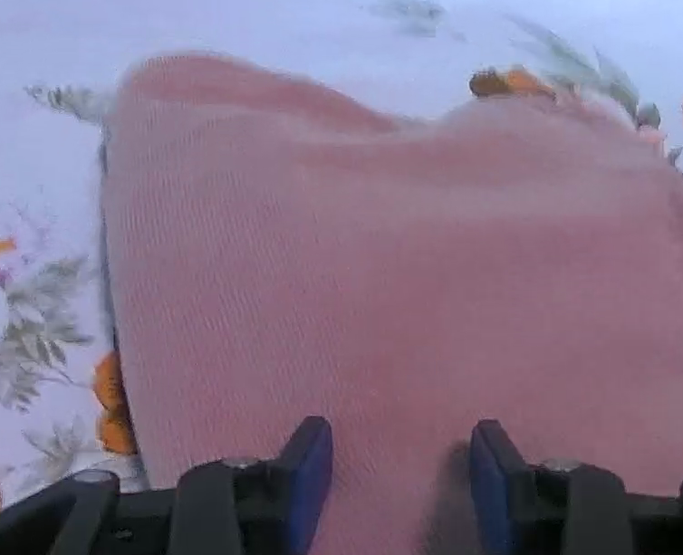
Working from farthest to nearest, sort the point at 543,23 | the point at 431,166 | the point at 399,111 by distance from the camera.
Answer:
the point at 543,23, the point at 399,111, the point at 431,166

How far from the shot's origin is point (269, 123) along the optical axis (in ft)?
0.821

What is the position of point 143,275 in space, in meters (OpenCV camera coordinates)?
(-0.062, -0.001, 0.205)

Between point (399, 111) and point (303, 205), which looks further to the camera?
point (399, 111)

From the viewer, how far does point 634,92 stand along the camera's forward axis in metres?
0.414

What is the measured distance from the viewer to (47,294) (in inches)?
8.74

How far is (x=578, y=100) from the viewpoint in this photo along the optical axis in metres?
0.387

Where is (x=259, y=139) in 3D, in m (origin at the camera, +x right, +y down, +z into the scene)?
(-0.030, -0.050, 0.240)

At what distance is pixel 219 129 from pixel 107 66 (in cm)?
13.7

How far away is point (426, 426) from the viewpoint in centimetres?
16.6

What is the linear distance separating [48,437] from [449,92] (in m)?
0.278

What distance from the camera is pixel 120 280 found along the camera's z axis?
0.207 meters

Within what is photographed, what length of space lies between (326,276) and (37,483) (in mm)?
105

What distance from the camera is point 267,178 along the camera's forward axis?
225mm

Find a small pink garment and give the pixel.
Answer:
(422, 282)

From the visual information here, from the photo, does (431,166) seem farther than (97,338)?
Yes

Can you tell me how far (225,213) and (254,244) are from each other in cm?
1.7

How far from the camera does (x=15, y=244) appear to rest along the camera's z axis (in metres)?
0.238
